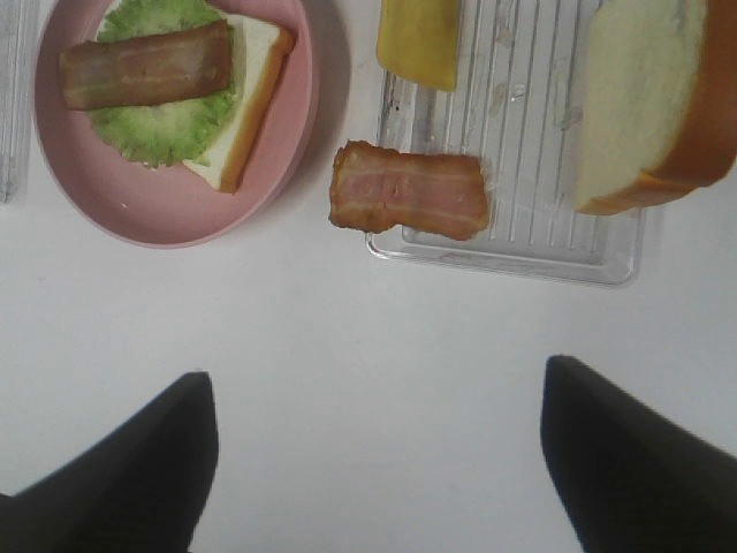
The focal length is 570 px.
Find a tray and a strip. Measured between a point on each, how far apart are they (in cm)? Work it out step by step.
Tray: at (513, 114), depth: about 33.3 cm
Strip: at (152, 69), depth: about 36.5 cm
Difference across the image: about 22.2 cm
Depth difference = 36.5 - 33.3 = 3.2 cm
Straight-line distance = sqrt(difference across the image^2 + depth difference^2) = sqrt(22.2^2 + 3.2^2) = 22.4 cm
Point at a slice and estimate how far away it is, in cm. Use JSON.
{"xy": [659, 135], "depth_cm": 20.5}
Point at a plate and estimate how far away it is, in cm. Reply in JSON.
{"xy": [159, 207], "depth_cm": 39.0}
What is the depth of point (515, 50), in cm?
33.4
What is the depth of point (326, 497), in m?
0.369
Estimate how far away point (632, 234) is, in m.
0.314
